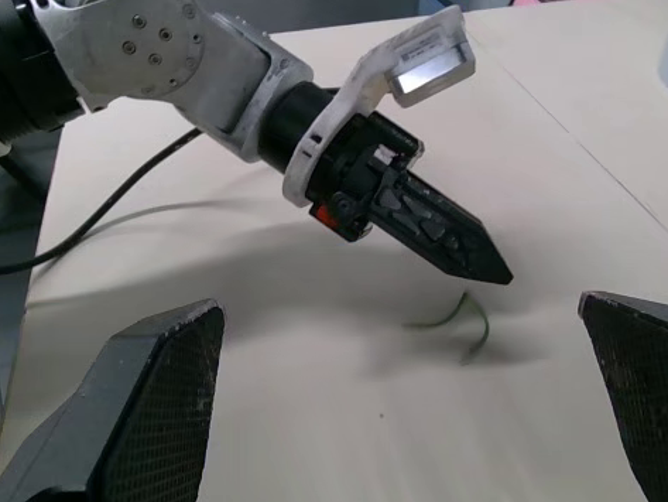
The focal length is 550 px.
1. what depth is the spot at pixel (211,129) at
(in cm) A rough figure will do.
28 cm
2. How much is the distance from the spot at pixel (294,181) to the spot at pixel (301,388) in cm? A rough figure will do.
10 cm
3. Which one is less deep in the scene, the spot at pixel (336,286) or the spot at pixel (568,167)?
The spot at pixel (336,286)
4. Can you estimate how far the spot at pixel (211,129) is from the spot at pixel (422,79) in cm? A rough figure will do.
11 cm
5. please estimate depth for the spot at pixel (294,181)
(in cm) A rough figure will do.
26 cm
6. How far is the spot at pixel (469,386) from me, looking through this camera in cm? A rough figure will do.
26 cm
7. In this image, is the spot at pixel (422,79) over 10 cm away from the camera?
Yep
